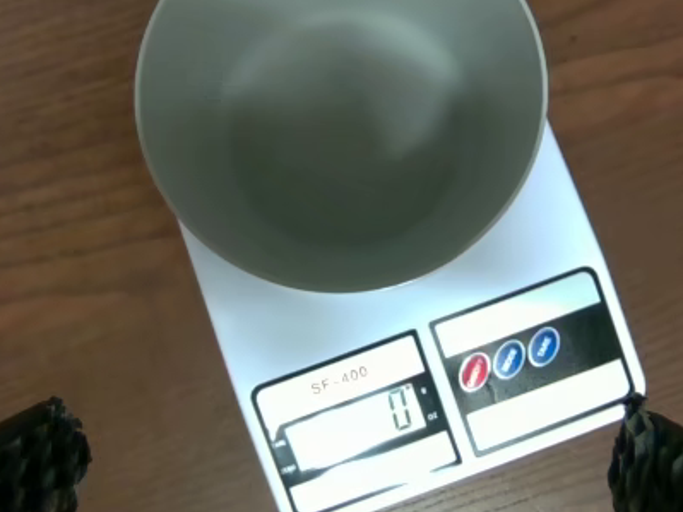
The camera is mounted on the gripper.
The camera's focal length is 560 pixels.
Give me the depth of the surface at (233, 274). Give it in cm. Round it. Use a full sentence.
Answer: The z-distance from the camera to the surface at (233, 274) is 22 cm.
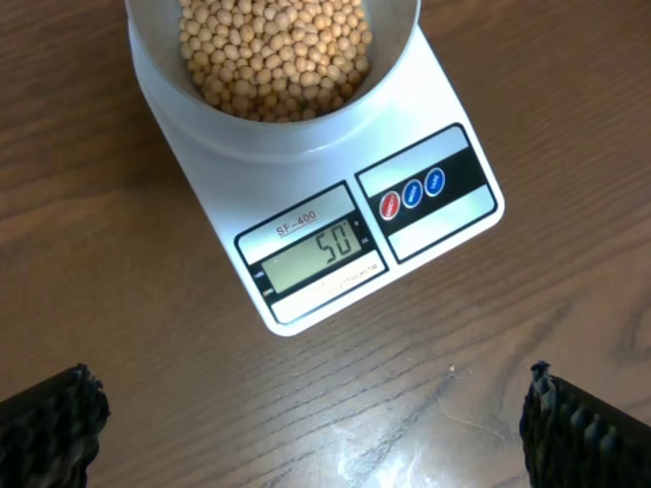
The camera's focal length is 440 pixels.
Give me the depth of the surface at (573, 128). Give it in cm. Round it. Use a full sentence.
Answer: The z-distance from the camera to the surface at (573, 128) is 28 cm.
